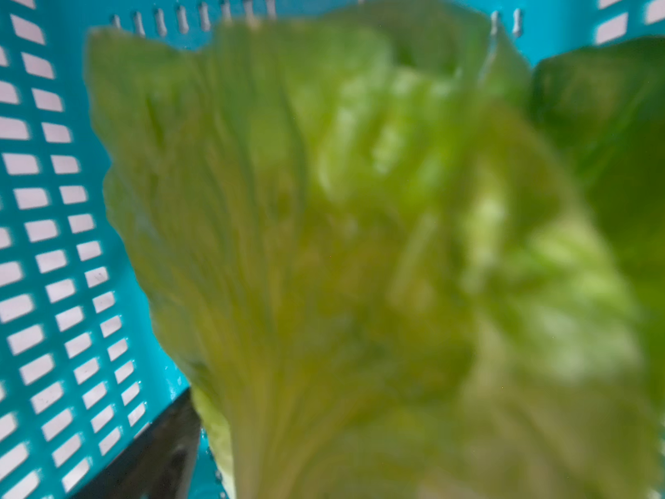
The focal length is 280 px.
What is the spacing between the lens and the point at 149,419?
0.178 meters

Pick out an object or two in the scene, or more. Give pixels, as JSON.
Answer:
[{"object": "blurred cabbage", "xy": [308, 259]}]

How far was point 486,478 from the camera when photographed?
0.069 m

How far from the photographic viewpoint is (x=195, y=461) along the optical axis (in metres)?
0.087

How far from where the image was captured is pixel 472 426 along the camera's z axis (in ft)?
0.248

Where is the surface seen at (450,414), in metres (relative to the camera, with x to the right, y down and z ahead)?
(0.024, 0.031, 0.058)

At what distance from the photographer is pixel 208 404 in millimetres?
72

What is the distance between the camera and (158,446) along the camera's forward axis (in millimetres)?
68

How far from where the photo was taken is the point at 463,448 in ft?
0.186

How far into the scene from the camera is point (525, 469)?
5.6 centimetres
